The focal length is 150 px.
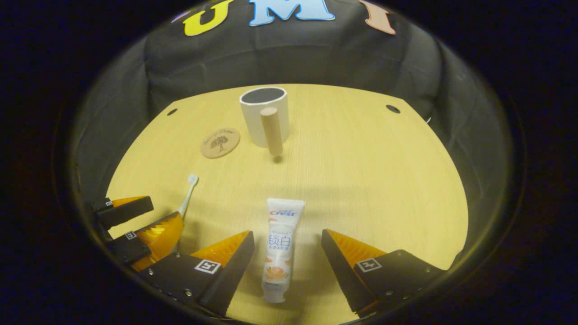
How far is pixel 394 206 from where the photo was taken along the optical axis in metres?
0.177

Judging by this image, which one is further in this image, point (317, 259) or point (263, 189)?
point (263, 189)

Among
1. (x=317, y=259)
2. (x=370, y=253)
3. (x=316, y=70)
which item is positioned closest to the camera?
(x=370, y=253)

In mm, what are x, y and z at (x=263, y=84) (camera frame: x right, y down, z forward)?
(-125, -441, 574)

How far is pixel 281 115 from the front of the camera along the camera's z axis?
8.92 inches

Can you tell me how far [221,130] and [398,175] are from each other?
0.396m

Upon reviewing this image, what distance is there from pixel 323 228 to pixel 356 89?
1.899 feet

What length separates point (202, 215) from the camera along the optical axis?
0.187 m

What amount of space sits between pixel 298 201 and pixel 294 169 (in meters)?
0.065

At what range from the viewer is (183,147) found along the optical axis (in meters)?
0.294

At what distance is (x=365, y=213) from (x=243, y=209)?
177 mm

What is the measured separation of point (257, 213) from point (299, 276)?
0.114m

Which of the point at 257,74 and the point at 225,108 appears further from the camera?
the point at 257,74

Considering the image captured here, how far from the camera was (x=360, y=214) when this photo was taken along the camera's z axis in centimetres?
17.7

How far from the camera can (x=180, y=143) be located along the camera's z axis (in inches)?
12.02

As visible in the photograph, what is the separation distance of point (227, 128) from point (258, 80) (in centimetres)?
43.1

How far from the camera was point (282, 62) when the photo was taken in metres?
0.472

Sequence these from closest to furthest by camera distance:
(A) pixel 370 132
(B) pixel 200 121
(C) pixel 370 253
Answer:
1. (C) pixel 370 253
2. (A) pixel 370 132
3. (B) pixel 200 121

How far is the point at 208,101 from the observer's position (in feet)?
1.491

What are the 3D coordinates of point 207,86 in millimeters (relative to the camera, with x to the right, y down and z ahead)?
(-449, -495, 579)

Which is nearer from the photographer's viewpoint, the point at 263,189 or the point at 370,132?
the point at 263,189

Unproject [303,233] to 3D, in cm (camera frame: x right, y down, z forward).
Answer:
(1.8, 9.8, 16.9)

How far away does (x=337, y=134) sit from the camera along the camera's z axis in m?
0.287
